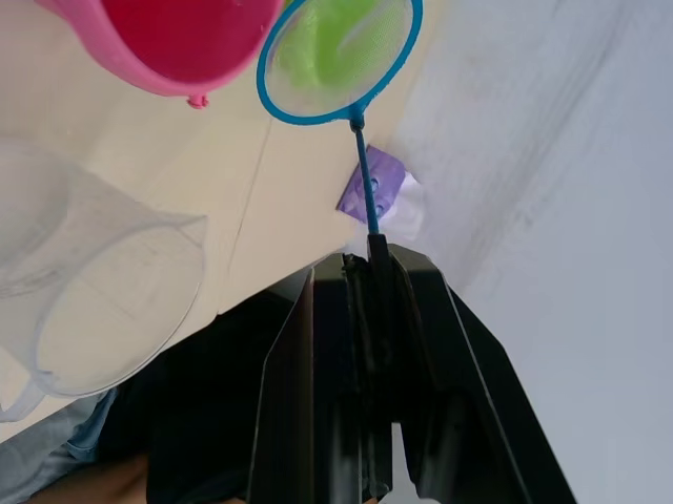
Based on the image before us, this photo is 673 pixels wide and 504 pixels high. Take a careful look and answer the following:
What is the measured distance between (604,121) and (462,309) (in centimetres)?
71.5

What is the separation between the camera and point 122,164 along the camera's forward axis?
26.6 cm

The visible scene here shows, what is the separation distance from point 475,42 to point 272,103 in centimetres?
63.7

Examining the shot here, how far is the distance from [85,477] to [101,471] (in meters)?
0.026

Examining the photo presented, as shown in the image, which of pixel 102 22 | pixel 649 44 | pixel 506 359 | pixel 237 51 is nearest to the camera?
pixel 506 359

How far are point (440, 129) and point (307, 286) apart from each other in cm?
72.1

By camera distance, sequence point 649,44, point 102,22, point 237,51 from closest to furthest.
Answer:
point 102,22 < point 237,51 < point 649,44

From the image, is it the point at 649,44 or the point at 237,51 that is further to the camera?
the point at 649,44

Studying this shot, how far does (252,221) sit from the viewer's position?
47.1 cm

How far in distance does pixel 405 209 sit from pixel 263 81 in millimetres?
633

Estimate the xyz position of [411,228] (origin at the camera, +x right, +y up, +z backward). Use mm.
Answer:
(145, 39, -793)

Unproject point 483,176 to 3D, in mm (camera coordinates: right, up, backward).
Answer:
(260, 127, -726)

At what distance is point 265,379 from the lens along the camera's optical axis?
0.210 feet

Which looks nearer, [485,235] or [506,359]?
[506,359]

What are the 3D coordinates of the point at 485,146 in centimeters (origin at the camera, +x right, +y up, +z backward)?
(25.9, 17.8, -71.2)

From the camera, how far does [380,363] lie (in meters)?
0.067

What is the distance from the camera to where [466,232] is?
2.501 ft

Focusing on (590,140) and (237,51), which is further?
(590,140)

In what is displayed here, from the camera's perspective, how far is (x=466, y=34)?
2.219 feet

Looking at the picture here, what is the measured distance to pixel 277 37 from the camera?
0.548 feet

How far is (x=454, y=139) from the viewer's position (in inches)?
28.70

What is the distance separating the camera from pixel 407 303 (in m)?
0.068

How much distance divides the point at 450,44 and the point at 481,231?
1.076ft
